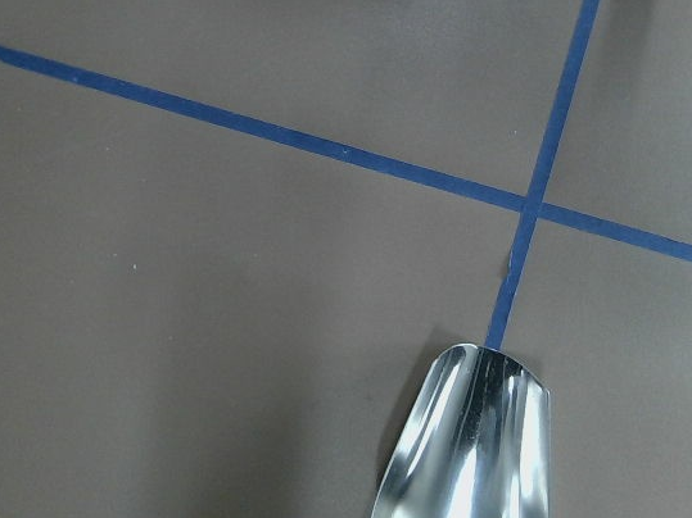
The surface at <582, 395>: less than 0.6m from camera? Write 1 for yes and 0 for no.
1
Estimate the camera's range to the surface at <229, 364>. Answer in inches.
About 14.1in.
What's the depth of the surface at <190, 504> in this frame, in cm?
Looks like 35.7cm.
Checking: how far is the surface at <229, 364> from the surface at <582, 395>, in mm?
Estimated: 212mm.
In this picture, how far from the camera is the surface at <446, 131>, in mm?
Roughly 355mm.
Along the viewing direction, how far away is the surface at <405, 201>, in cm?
Maybe 35.6cm.
